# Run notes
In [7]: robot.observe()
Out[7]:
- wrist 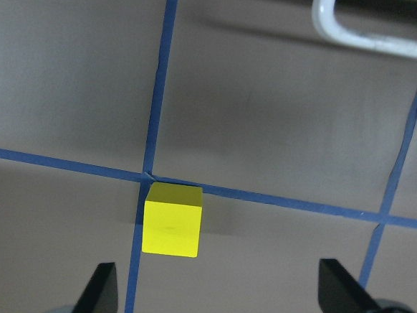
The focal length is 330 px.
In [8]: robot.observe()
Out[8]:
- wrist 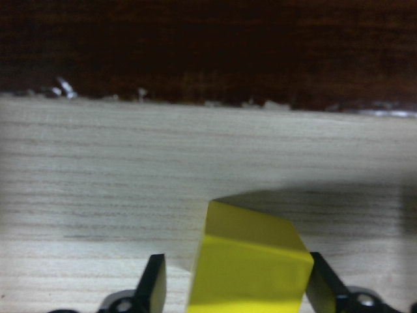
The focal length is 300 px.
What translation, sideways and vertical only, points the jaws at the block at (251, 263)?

0.005 m to the right / 0.015 m up

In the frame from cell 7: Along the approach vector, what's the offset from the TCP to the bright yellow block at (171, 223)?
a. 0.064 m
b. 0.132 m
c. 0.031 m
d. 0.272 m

b.

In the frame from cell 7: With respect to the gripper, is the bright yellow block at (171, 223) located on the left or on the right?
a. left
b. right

a.

